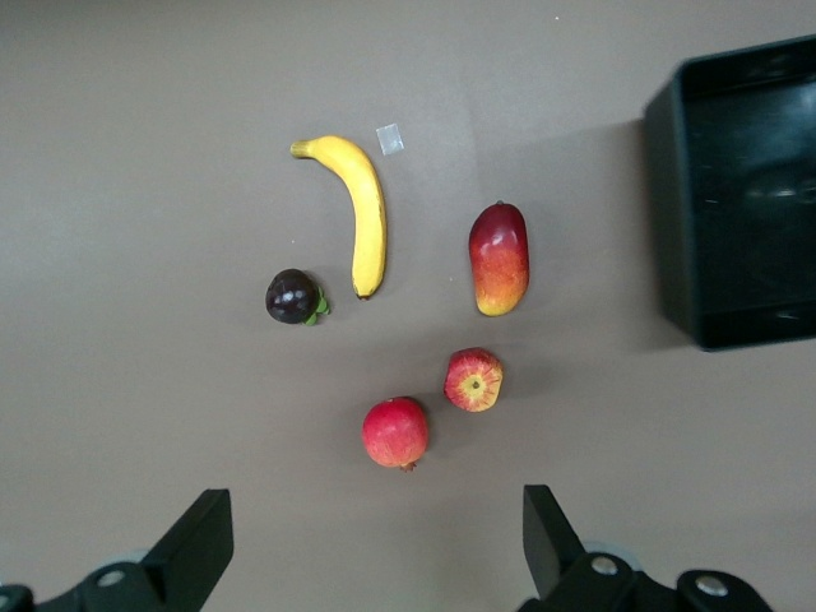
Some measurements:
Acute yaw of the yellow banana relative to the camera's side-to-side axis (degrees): 64 degrees
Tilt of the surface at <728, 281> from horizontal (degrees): 1 degree
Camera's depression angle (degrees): 79 degrees
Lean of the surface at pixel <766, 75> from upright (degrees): 9 degrees
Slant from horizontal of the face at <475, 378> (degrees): 15 degrees
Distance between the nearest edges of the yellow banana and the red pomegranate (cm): 11.8 centimetres
